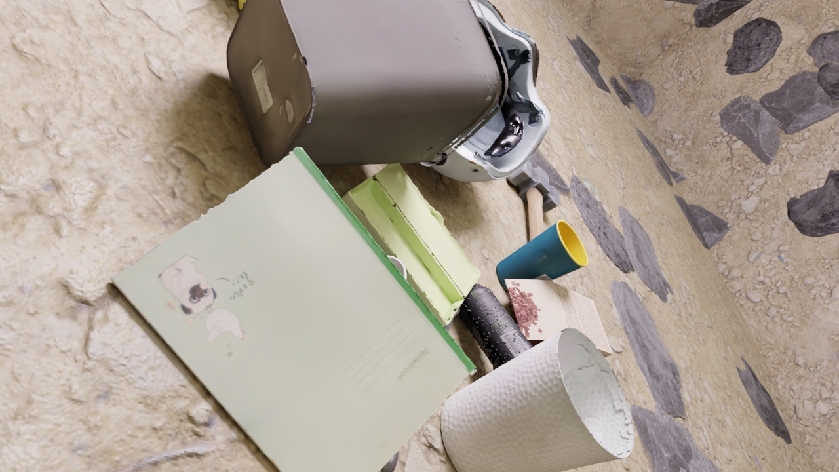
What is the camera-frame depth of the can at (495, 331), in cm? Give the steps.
Edge pixels: (473, 286), (518, 355)
Real size across the view ≈ 10.1 cm
Apparent size = √((518 − 473)² + (355 − 286)²) = 82 px
Focal length ≈ 600 px
Distance = focal length × real size ÷ apparent size = 600 × 10.1 ÷ 82 = 73.9 cm
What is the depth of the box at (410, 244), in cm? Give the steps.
Edge pixels: (358, 184), (458, 311)
Real size across the view ≈ 19.3 cm
Apparent size = √((458 − 358)² + (311 − 184)²) = 162 px
Distance = focal length × real size ÷ apparent size = 600 × 19.3 ÷ 162 = 71.5 cm
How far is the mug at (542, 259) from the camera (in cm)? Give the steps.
Edge pixels: (498, 280), (580, 240)
Real size across the view ≈ 13.8 cm
Apparent size = √((580 − 498)² + (280 − 240)²) = 91 px
Distance = focal length × real size ÷ apparent size = 600 × 13.8 ÷ 91 = 91.0 cm
